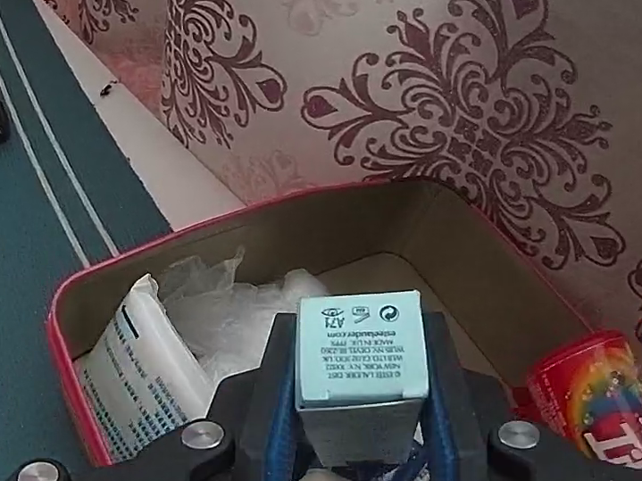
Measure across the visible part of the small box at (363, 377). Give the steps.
Real size ~ 2.4 cm
Opposite edges: (296, 380), (429, 376)
Size in pixels = sqrt((429 - 296)**2 + (380 - 376)**2) = 133 px
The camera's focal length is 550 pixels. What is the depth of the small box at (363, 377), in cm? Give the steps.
Distance from the camera = focal length * real size / size in pixels = 550 * 2.4 / 133 = 9.9 cm
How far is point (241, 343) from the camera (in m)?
0.178
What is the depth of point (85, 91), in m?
0.290
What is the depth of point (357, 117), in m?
0.223
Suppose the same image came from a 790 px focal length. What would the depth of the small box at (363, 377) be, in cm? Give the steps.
Distance from the camera = focal length * real size / size in pixels = 790 * 2.4 / 133 = 14.3 cm
